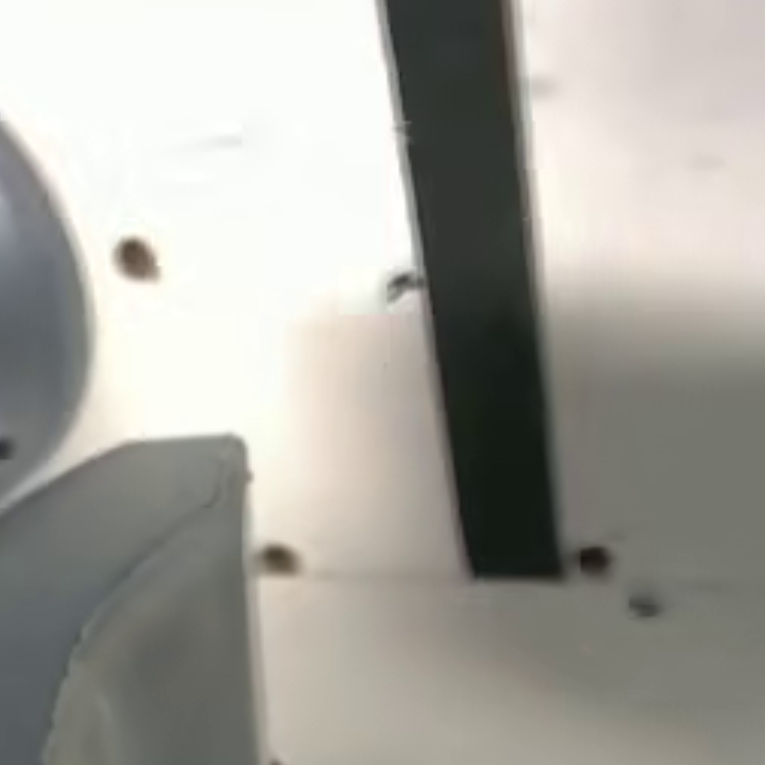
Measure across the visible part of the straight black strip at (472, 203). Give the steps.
Actual span: about 1.9 cm
Opposite edges: (412, 211), (529, 196)
Apparent span = sqrt((529 - 412)^2 + (211 - 196)^2) = 118 px
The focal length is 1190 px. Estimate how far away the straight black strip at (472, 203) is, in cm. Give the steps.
Depth = focal length * actual span / apparent span = 1190 * 1.9 / 118 = 19.2 cm
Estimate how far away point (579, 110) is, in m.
0.179
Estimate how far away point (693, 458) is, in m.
0.207
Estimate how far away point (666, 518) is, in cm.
21.6
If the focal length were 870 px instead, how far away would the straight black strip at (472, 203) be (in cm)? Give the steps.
Depth = focal length * actual span / apparent span = 870 * 1.9 / 118 = 14.0 cm
